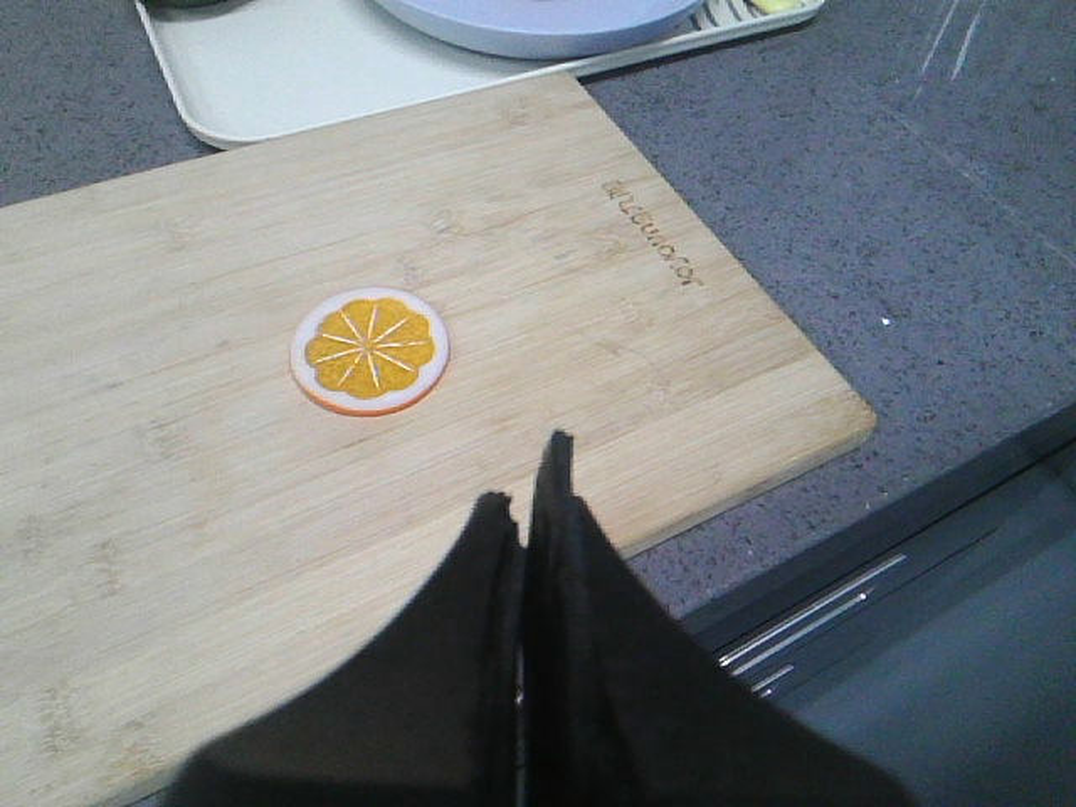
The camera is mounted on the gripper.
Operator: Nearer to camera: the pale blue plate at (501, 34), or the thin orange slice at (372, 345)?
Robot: That's the thin orange slice.
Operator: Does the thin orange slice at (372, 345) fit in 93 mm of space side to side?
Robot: yes
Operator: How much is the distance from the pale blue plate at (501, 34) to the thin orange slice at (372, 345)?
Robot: Roughly 7.6 in in a straight line.
